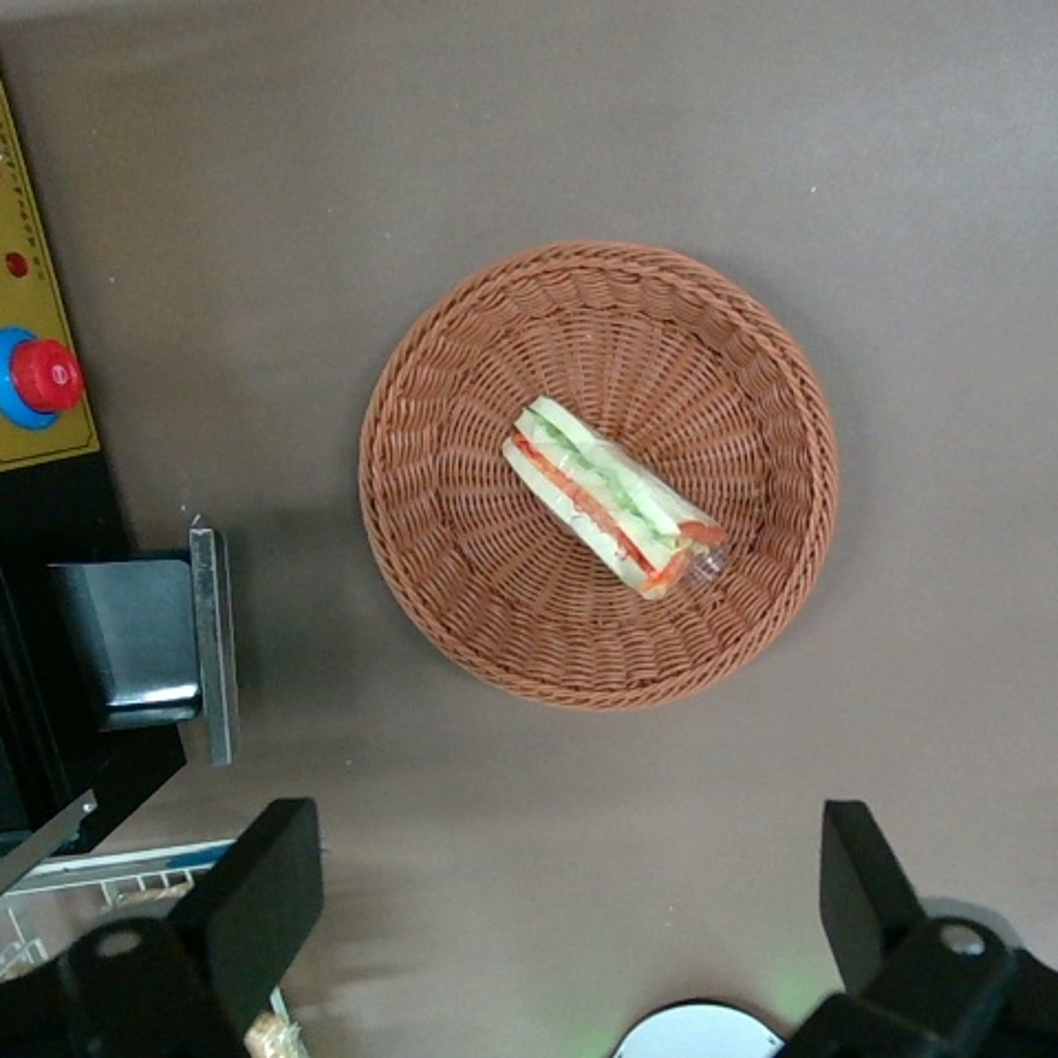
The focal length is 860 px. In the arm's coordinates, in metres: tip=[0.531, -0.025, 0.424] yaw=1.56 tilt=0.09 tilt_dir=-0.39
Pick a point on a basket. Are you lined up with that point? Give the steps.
Basket: pixel (457, 598)
Going straight down, the gripper lands at: (634, 491)
Gap right in the picture ≈ -0.120 m
Gap up in the picture ≈ -0.084 m
Picture right, in the arm's axes = (cos(yaw), sin(yaw)) = (cos(1.56), sin(1.56)) = (0.011, 1.000)
Picture up, in the arm's axes = (-sin(yaw), cos(yaw)) = (-1.000, 0.011)
Move = gap right * picture right + gap up * picture up = -0.120 * (0.011, 1.000) + (-0.084) * (-1.000, 0.011) = (0.083, -0.121) m
Target = tip + move = (0.531, -0.025) + (0.083, -0.121) = (0.614, -0.146) m
Length of the move = sqrt(0.083^2 + (-0.121)^2) = 0.147 m
Lined up (within 0.02 m)? 0.147 >= 0.02, so no
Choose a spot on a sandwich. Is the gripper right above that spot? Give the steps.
Sandwich: pixel (613, 499)
Going straight down, the gripper lands at: (634, 491)
Gap right in the picture ≈ -0.011 m
Gap up in the picture ≈ -0.004 m
Picture right, in the arm's axes = (cos(yaw), sin(yaw)) = (cos(1.56), sin(1.56)) = (0.011, 1.000)
Picture up, in the arm's axes = (-sin(yaw), cos(yaw)) = (-1.000, 0.011)
Move = gap right * picture right + gap up * picture up = -0.011 * (0.011, 1.000) + (-0.004) * (-1.000, 0.011) = (0.004, -0.011) m
Target = tip + move = (0.531, -0.025) + (0.004, -0.011) = (0.535, -0.036) m
Length of the move = sqrt(0.004^2 + (-0.011)^2) = 0.012 m
Lined up (within 0.02 m)? 0.012 < 0.02, so yes
